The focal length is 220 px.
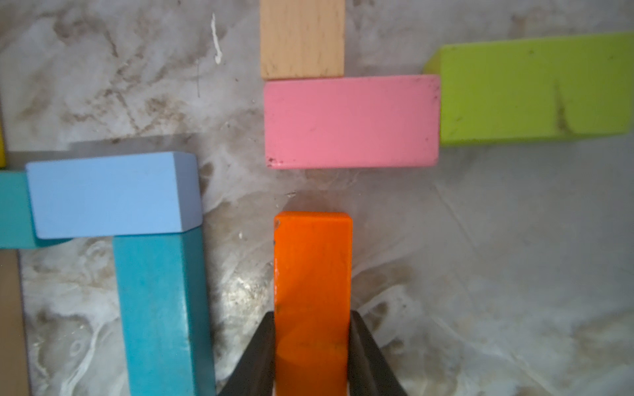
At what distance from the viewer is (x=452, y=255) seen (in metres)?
0.093

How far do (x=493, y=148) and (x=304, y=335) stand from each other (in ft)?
0.327

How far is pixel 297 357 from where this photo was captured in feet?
0.271

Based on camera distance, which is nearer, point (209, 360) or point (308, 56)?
point (308, 56)

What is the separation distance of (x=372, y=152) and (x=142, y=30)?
0.106m

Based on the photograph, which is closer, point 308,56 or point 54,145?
point 308,56

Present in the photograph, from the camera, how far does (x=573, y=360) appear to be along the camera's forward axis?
0.306 ft

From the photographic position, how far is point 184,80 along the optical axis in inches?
3.68

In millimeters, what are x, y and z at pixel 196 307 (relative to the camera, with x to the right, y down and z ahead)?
(-47, 42, 91)

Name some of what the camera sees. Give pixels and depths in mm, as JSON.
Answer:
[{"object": "pink block", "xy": [351, 121], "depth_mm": 77}, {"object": "green block", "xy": [535, 89], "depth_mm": 73}, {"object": "plain wood block", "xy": [301, 37], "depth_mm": 76}, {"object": "orange block", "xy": [312, 274], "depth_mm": 81}]

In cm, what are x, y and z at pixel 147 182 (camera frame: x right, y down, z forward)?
(-6.1, -0.5, 8.3)

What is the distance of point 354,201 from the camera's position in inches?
3.67

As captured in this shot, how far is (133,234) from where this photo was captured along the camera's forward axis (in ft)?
0.282

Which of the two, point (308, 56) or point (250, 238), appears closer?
point (308, 56)

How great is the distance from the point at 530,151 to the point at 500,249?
38 mm

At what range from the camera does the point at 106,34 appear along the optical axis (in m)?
0.094

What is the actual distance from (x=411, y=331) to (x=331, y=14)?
0.392 feet

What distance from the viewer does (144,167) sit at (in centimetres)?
8.2
